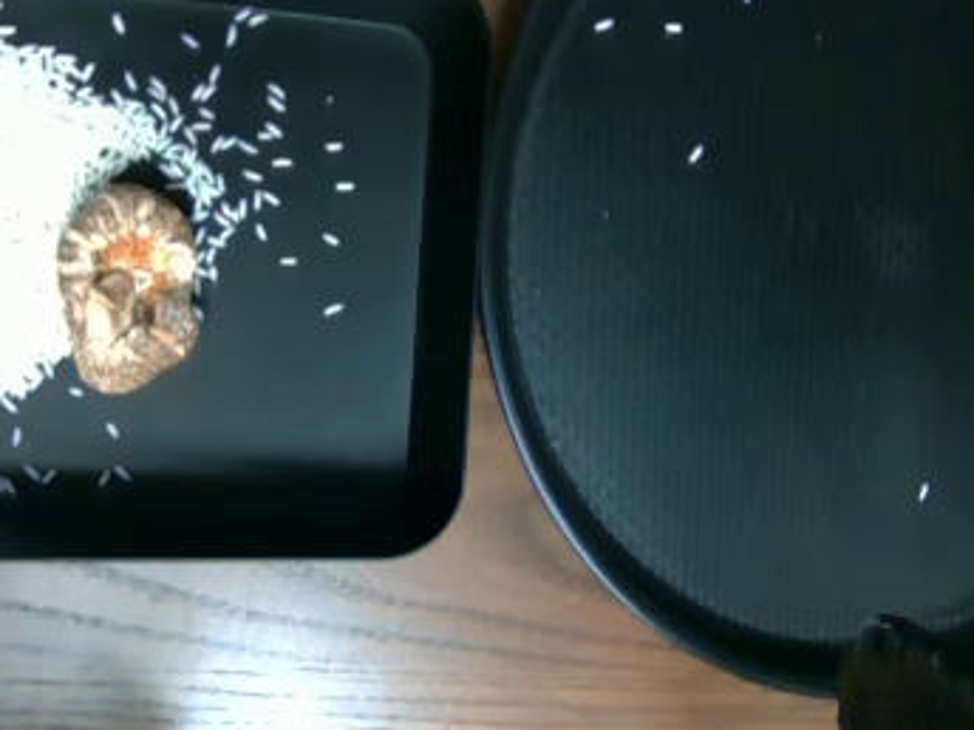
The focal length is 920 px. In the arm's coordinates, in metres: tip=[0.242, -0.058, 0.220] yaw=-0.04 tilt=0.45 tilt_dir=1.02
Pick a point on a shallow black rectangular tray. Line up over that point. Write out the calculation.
Shallow black rectangular tray: at (295, 439)
Where the gripper would land: (257, 396)
Offset right in the image ≈ 0.014 m
Offset up in the image ≈ -0.015 m
Image right, in the arm's axes = (cos(yaw), sin(yaw)) = (cos(-0.04), sin(-0.04)) = (0.999, -0.040)
Image up, in the arm's axes = (-sin(yaw), cos(yaw)) = (0.040, 0.999)
Move = offset right × image right + offset up × image up = 0.014 × (0.999, -0.040) + (-0.015) × (0.040, 0.999) = (0.013, -0.016) m
New position = tip + move = (0.242, -0.058) + (0.013, -0.016) = (0.255, -0.074) m
Distance to move = √(0.013² + (-0.016)²) = 0.021 m
Lined up before moving (within 0.02 m)? 0.021 ≥ 0.02, so no
